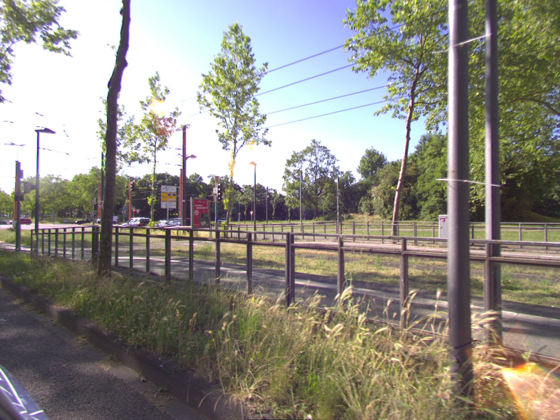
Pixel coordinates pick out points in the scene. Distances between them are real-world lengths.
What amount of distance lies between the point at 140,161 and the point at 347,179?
2561 centimetres

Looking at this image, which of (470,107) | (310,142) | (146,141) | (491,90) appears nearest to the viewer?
(470,107)

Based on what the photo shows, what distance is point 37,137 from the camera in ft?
41.5

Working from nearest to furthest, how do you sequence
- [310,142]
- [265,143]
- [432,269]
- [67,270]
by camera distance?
[67,270] < [432,269] < [265,143] < [310,142]

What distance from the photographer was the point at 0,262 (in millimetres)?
9769

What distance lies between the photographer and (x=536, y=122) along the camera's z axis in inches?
986

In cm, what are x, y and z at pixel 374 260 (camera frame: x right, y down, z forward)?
(312, 162, 1147)

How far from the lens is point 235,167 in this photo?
23.5 meters

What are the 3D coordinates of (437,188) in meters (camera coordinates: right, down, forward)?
(16.09, -2.10, 35.39)

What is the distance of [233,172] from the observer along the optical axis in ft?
77.2

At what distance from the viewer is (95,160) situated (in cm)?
3719

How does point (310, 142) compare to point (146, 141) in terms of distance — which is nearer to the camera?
point (146, 141)

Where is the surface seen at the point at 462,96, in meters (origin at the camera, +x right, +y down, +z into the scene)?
(1.15, -0.69, 2.18)

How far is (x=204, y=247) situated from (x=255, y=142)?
36.3ft

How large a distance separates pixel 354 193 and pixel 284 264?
125ft

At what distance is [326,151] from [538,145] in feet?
93.7

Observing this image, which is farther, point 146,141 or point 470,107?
point 146,141

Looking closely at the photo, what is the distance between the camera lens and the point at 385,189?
39.1 metres

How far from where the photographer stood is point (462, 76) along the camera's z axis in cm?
213

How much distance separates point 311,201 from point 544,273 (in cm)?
4135

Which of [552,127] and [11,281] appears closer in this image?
[11,281]

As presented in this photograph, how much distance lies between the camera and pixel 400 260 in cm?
1135

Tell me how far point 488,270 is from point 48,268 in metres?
11.2
